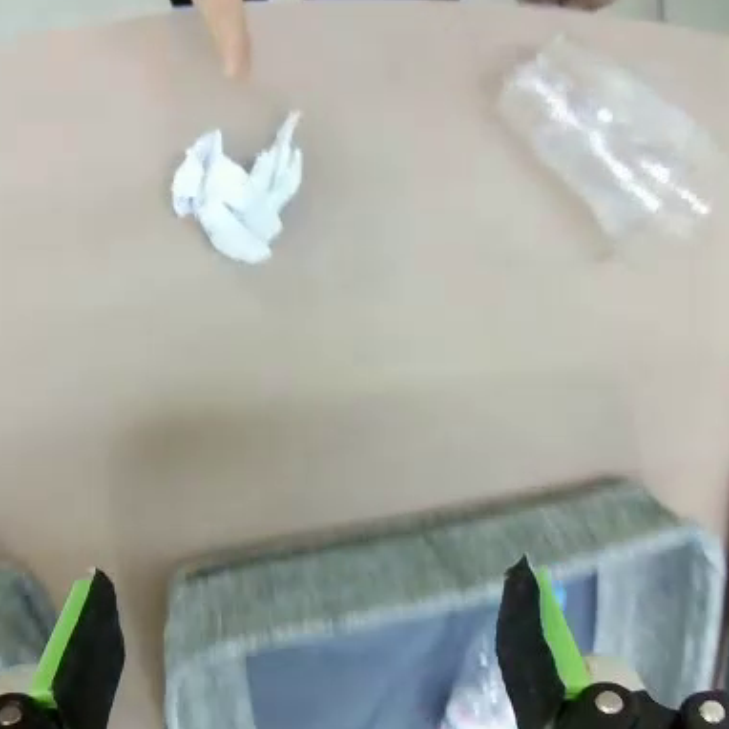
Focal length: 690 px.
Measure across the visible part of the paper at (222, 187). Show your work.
Real span ~ 6.0 cm
Edges: (172, 187), (298, 187)
Span in pixels = 298 - 172 = 126 px
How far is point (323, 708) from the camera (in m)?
0.37
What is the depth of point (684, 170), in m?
0.34
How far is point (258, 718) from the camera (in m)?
0.37
